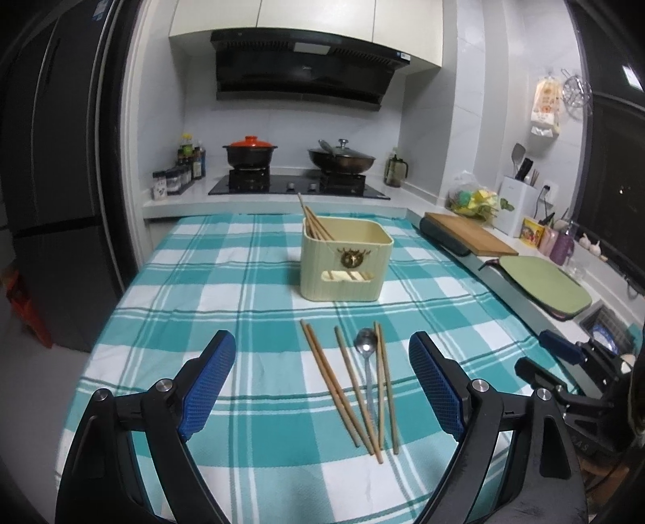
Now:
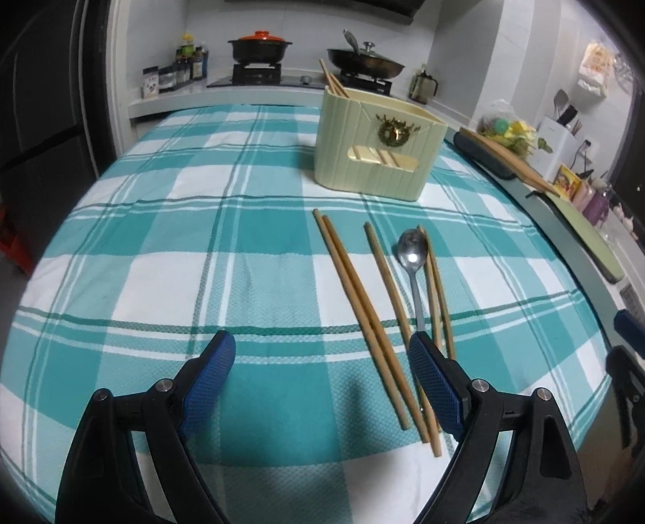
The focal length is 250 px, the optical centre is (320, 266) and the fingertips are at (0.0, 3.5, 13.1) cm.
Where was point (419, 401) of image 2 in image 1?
[367, 431]
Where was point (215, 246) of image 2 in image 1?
[239, 349]
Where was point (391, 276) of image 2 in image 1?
[350, 361]
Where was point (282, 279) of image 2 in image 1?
[282, 368]
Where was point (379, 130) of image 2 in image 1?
[341, 259]
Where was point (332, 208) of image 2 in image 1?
[313, 317]
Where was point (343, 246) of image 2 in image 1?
[320, 344]
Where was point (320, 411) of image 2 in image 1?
[307, 439]
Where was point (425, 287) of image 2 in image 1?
[375, 365]
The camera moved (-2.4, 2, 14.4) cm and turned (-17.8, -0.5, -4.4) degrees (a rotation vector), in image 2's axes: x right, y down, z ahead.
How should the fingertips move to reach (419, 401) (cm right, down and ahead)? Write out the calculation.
Same point in image 1: (367, 431)
Lens distortion: too large to triangulate
Estimated depth ≈ 14.7 cm
Right of the camera ≈ 7.0 cm
Down from the camera ≈ 9.4 cm
From the fingertips = (right, down, depth) − fingertips = (7.0, 9.4, 14.7) − (0.0, 3.5, 13.1) = (7.0, 5.9, 1.6) cm
If I closed now, would that point be between the fingertips? no
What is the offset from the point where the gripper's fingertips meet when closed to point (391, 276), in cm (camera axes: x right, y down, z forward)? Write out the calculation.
Same point in image 1: (350, 361)
Lens distortion: small
With the camera's turn undone = (350, 361) rotated by (17.8, 0.5, 4.4) degrees = (346, 281)
Shift in x = 346 − 391 = -45 px
Pixels from centre = 346 − 320 = 26 px
Depth = (focal length × move right − pixels from centre × move ahead) / shift = (250 × (-2.4) − 26 × 14.4) / (-45) = (-600 − 374.4) / (-45) = -974.4 / (-45) = 21.7 cm
Right of the camera ≈ 6.3 cm
Down from the camera ≈ 0.8 cm
From the fingertips = (right, down, depth) − fingertips = (6.3, 0.8, 21.7) − (0.0, 3.5, 13.1) = (6.3, -2.7, 8.6) cm
If I closed now, would that point be between the fingertips? no
